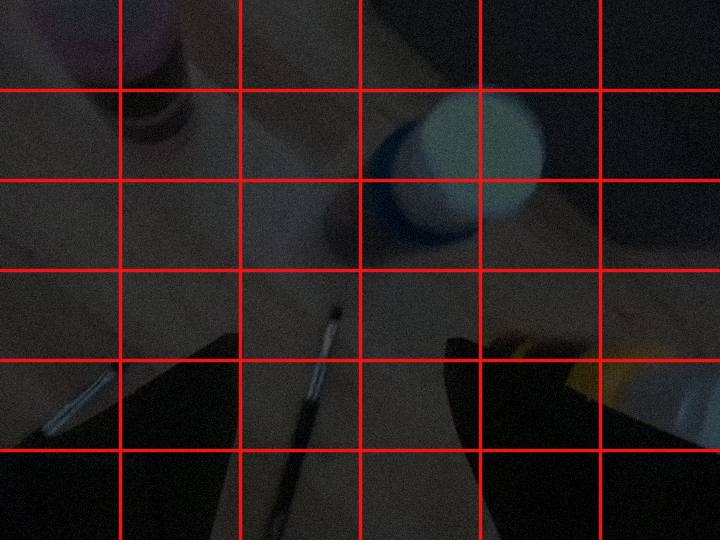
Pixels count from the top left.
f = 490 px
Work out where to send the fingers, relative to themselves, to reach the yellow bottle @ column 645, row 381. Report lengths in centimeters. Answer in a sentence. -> I can touch the yellow bottle @ column 645, row 381 with my fingertips by moving 7.7 centimetres right, 1.4 centimetres down and 1.0 centimetres forward.
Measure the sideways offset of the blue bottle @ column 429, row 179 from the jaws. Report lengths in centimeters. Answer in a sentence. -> Lining my fingers up with the blue bottle @ column 429, row 179 takes a sideways move of 1.6 centimetres right.
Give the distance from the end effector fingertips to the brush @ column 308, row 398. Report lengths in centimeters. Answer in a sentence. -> The separation between the fingertips and the brush @ column 308, row 398 measures 8.8 centimetres.
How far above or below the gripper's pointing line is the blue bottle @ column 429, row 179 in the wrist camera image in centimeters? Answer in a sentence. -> In the gripper's frame, the blue bottle @ column 429, row 179 sits relative to its pointing line, up or down, at 3.8 centimetres up.
